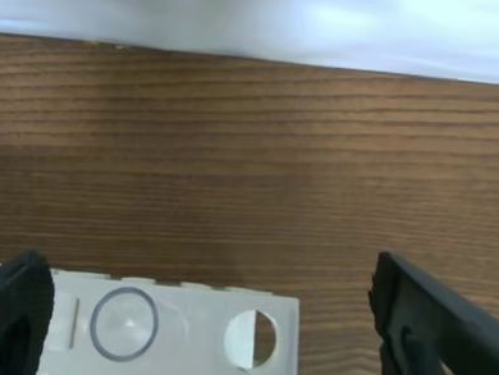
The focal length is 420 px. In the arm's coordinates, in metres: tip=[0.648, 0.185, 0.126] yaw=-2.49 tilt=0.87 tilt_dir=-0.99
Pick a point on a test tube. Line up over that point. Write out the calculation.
Test tube: pixel (123, 320)
Spot straight below the gripper: (199, 286)
Offset right in the picture ≈ -0.024 m
Offset up in the picture ≈ -0.012 m
Picture right, in the arm's axes = (cos(yaw), sin(yaw)) = (cos(-2.49), sin(-2.49)) = (-0.795, -0.606)
Picture up, in the arm's axes = (-sin(yaw), cos(yaw)) = (0.606, -0.795)
Move = offset right × picture right + offset up × picture up = -0.024 × (-0.795, -0.606) + (-0.012) × (0.606, -0.795) = (0.012, 0.024) m
Goal = tip + move = (0.648, 0.185) + (0.012, 0.024) = (0.660, 0.209) m
Distance to move = √(0.012² + 0.024²) = 0.027 m
Already lined up (within 0.02 m)? 0.027 ≥ 0.02, so no
